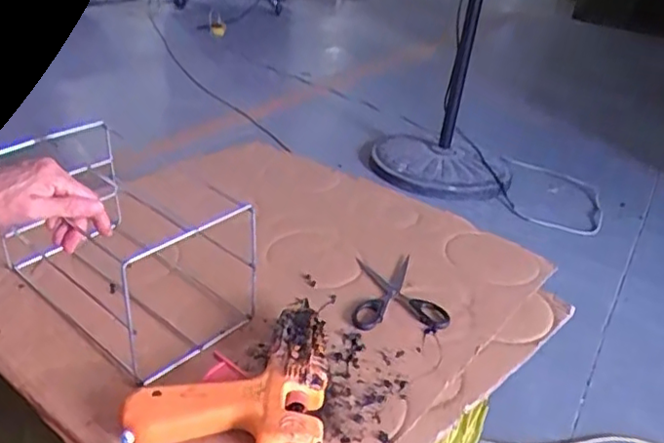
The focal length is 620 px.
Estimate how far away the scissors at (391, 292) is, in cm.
71.6
